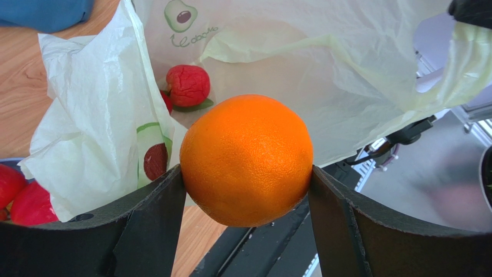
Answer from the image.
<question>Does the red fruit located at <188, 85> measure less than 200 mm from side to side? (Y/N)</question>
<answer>Y</answer>
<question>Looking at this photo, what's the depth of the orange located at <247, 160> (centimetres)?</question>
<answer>roughly 11 cm</answer>
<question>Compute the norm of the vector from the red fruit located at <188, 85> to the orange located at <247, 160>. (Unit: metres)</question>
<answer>roughly 0.29 m</answer>
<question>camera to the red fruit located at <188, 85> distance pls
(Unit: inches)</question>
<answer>roughly 14 in</answer>
